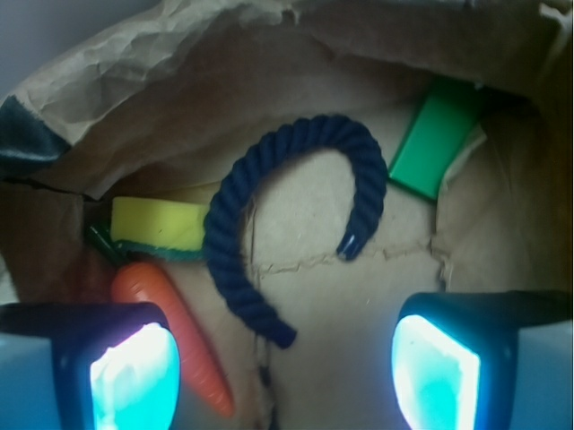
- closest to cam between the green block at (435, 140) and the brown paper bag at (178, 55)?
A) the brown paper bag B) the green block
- A
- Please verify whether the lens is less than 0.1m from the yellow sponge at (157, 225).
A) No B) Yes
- A
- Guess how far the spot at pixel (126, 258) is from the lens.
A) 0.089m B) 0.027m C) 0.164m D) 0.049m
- C
